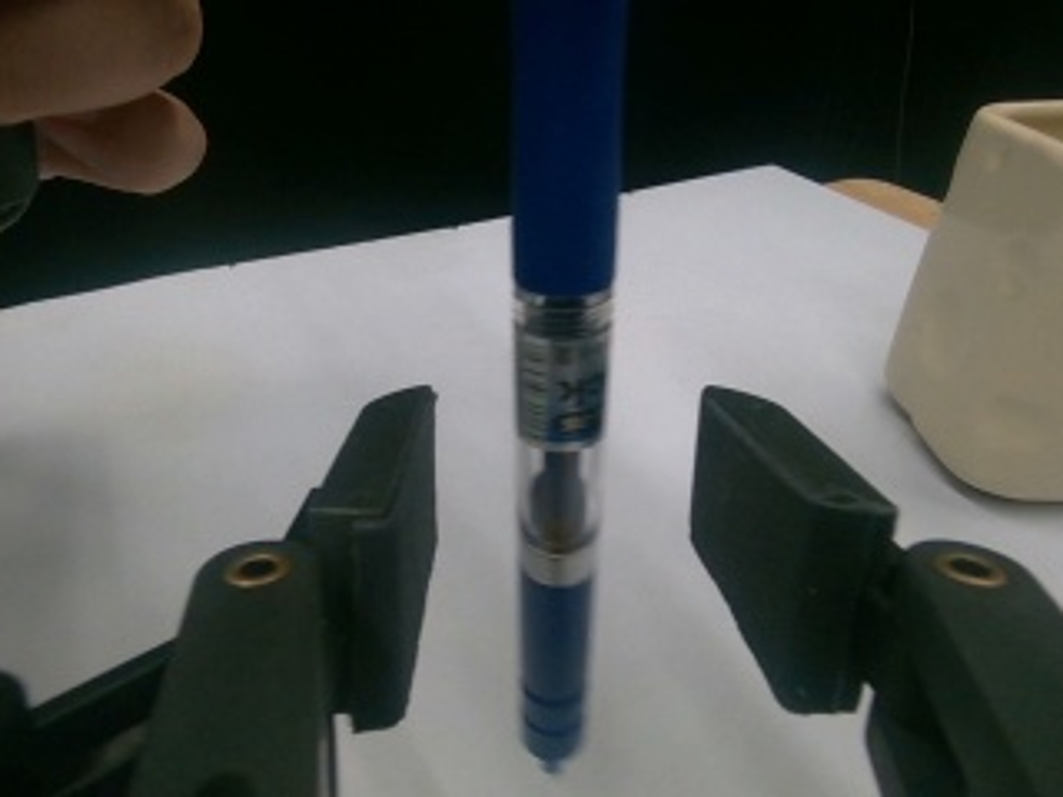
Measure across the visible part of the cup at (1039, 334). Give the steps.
Actual span: about 12.8 cm
Opposite edges: (1039, 101), (1039, 499)
Apparent span = 499 - 101 = 398 px
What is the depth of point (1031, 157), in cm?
20.0
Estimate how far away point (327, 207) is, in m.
1.084
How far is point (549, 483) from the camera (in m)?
0.078
